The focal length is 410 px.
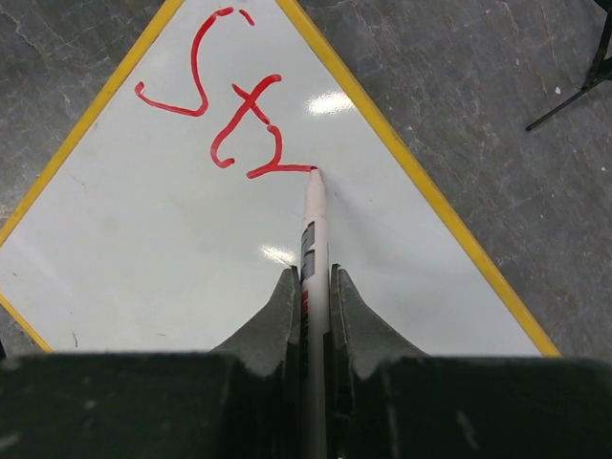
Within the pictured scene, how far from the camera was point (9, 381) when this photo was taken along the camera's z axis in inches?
1.36

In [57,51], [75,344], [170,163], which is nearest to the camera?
[170,163]

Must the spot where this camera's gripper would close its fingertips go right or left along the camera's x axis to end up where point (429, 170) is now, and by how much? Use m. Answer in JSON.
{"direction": "right", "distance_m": 0.113}

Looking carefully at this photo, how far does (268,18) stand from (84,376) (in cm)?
15.8

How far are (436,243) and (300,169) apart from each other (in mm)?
65

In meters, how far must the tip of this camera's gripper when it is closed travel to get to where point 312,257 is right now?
0.011

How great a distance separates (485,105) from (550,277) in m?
0.186

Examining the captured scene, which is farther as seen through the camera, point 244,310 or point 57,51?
point 57,51

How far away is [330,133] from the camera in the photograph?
168 mm

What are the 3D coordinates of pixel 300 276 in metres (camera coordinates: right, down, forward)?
(-0.001, 0.015, 0.129)

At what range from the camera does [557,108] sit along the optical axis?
39.8cm

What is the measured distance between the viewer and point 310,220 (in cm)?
15.8

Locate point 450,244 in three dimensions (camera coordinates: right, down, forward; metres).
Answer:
(0.060, 0.006, 0.169)

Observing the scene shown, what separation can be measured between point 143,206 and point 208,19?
97 mm

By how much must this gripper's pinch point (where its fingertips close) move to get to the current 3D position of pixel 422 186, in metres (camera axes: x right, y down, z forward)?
(0.042, -0.034, 0.015)

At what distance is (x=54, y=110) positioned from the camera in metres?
0.328

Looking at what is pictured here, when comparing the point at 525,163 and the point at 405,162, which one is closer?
the point at 405,162

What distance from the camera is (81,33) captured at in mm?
335

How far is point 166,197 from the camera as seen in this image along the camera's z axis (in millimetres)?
208

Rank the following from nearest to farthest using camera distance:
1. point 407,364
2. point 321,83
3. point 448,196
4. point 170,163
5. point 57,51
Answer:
point 407,364 < point 321,83 < point 170,163 < point 57,51 < point 448,196

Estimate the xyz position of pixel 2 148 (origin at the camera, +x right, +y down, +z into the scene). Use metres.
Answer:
(-0.228, -0.061, 0.319)

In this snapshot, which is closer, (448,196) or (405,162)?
(405,162)

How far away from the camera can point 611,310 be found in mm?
420

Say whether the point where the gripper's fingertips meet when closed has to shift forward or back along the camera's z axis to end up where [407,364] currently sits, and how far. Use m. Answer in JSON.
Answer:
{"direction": "back", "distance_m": 0.116}

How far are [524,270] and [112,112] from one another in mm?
382

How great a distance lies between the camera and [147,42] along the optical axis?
182 mm
